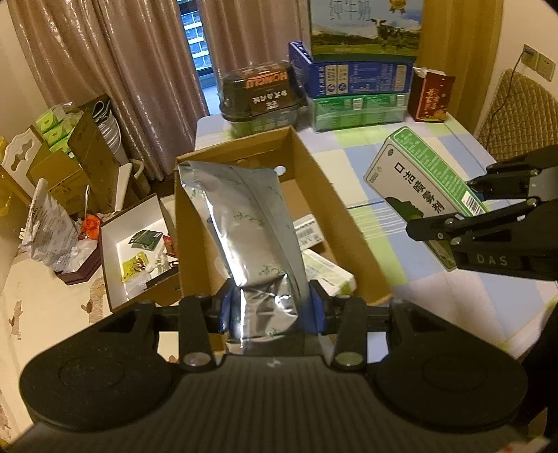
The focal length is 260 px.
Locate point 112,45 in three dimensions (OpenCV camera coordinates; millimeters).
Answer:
(-897, -982, 987)

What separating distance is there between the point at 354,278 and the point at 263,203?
225 millimetres

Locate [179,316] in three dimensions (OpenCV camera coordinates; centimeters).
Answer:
(-3.2, 3.2, 8.1)

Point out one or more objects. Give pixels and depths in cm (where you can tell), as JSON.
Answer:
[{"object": "quilted chair", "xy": [516, 115]}, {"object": "shiny silver bag", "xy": [244, 222], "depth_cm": 12.2}, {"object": "narrow window", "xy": [197, 41]}, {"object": "open cardboard box", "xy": [315, 182], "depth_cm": 39.8}]

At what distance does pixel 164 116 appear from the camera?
147.6 centimetres

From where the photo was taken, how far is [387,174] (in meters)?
0.186

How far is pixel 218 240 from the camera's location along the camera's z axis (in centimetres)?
11.6

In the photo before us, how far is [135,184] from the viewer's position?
1.321 m

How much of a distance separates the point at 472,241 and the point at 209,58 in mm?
1604

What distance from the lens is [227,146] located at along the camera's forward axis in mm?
429

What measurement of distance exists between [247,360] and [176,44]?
1.578 m

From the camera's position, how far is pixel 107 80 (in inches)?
43.63

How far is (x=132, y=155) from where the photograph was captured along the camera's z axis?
59.43 inches

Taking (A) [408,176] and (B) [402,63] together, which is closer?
(A) [408,176]

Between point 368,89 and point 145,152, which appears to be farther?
point 145,152

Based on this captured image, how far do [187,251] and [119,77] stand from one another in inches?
55.82

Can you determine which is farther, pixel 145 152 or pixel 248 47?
pixel 145 152

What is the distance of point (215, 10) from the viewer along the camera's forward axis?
104.2 cm
